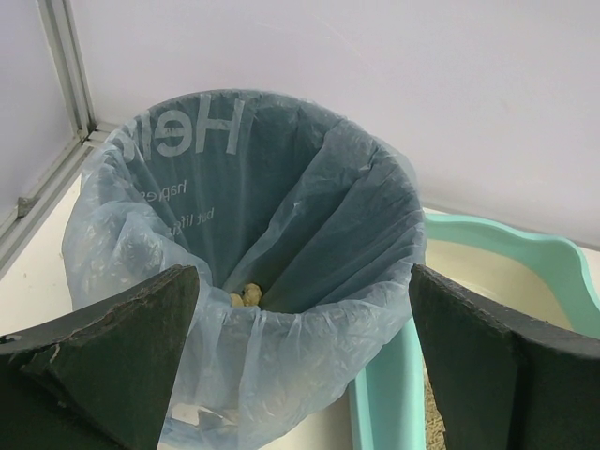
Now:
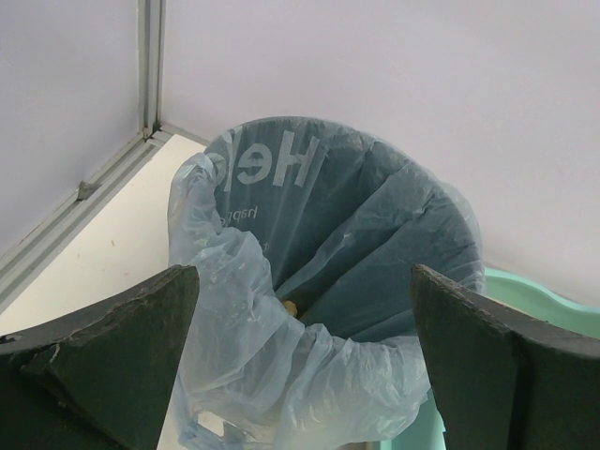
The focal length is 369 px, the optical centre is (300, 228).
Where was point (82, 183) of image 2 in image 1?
[20, 199]
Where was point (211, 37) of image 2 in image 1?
[127, 21]
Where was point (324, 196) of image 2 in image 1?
[267, 166]
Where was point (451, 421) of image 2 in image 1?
on the gripper
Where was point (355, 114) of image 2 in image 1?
[294, 80]
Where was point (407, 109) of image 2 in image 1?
[345, 66]
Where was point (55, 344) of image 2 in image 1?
on the gripper
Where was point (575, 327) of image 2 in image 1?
[539, 255]
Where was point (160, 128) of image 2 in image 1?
[96, 128]
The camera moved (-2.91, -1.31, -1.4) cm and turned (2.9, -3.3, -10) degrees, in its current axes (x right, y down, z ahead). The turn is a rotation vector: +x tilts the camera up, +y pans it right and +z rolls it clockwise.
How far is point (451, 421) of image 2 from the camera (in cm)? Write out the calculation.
Match in image 1: it moves with the camera, so can't triangulate
Depth by eye ≈ 10.7 cm
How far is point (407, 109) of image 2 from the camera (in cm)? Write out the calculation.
Match in image 1: (345, 66)
Lens distortion: small
Corrected for the turn = (345, 66) rotated by (-2.9, 3.3, 10) degrees = (391, 98)
Disparity in x = 391 − 407 = -16 px
Pixels from centre = 391 − 300 = 91 px
Depth = (focal length × move right − pixels from centre × move ahead) ÷ disparity = (369 × (-2.91) − 91 × (-1.4)) ÷ (-16) = (-1073.79 − (-127.4)) ÷ (-16) = -946.39 ÷ (-16) = 59.1 cm
